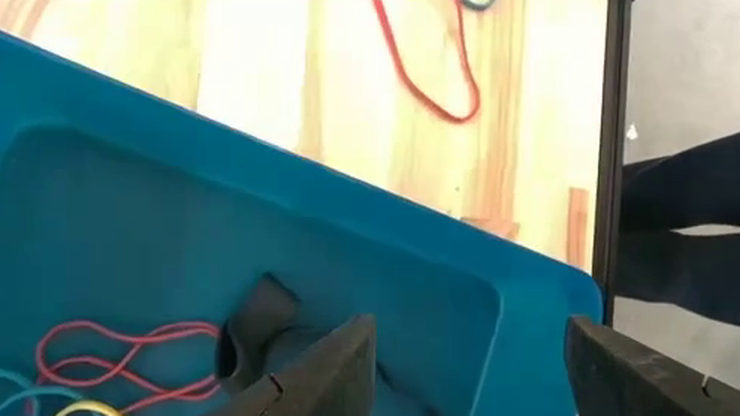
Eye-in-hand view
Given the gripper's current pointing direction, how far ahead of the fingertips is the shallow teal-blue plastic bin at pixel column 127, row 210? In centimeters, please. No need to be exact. ~9 cm
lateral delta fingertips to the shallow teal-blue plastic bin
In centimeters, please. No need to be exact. left: 13 cm
